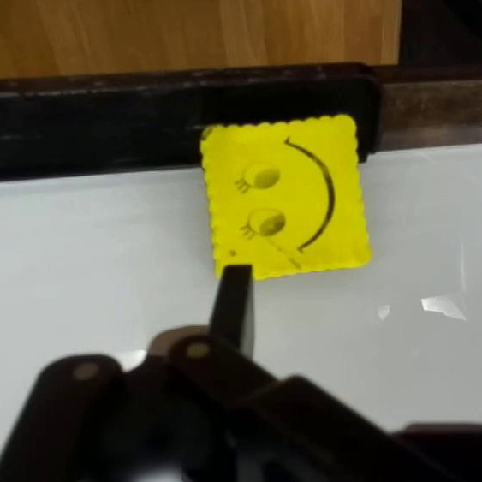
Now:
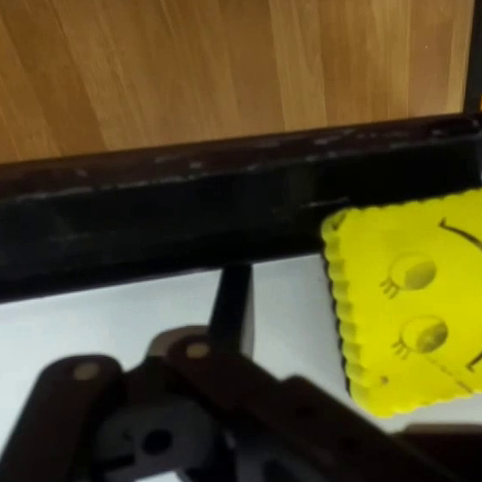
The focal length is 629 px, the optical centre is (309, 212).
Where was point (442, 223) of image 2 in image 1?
[286, 140]
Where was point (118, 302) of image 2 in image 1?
[42, 195]
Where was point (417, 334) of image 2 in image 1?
[261, 221]
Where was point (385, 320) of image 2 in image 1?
[237, 209]
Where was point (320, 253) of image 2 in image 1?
[200, 163]
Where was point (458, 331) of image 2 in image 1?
[293, 222]
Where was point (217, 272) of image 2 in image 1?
[123, 178]
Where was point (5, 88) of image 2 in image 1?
out of view
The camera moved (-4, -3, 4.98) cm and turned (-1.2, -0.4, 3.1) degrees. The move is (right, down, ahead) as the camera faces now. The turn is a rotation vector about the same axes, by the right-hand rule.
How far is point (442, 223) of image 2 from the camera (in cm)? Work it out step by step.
In image 1: (286, 140)
Lens distortion: small
With the camera's turn undone = (286, 140) rotated by (1.2, 0.4, -3.1) degrees = (286, 128)
Disparity in x = 286 - 442 = -156 px
Pixels from centre = 286 - 309 = -23 px
Depth = (focal length · move right - pixels from centre · move ahead) / disparity = (629 · (-4) - (-23) · 4.98) / (-156) = (-2516 - (-114.54)) / (-156) = -2401.46 / (-156) = 15.4 cm
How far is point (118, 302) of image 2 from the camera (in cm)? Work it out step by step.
In image 1: (42, 195)
Lens distortion: small
With the camera's turn undone = (42, 195) rotated by (1.2, 0.4, -3.1) degrees = (46, 196)
Disparity in y = 196 - 302 = -106 px
Pixels from centre = 196 - 212 = -16 px
Depth = (focal length · move down - pixels from centre · move ahead) / disparity = (629 · (-3) - (-16) · 4.98) / (-106) = (-1887 - (-79.68)) / (-106) = -1807.32 / (-106) = 17.1 cm
